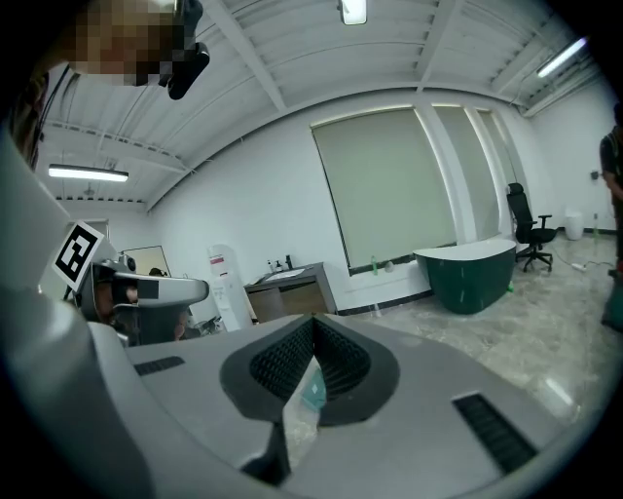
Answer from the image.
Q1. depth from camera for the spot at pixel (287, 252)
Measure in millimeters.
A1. 1822 millimeters or so.

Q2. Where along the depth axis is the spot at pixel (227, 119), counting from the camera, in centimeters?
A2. Its depth is about 146.1 centimeters.

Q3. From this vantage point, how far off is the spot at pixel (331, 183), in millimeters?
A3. It's 1800 millimeters away.

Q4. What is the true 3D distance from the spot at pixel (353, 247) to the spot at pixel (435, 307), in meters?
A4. Roughly 1.208 meters in a straight line.

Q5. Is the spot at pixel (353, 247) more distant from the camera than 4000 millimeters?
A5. no

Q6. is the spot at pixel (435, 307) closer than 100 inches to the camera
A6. yes

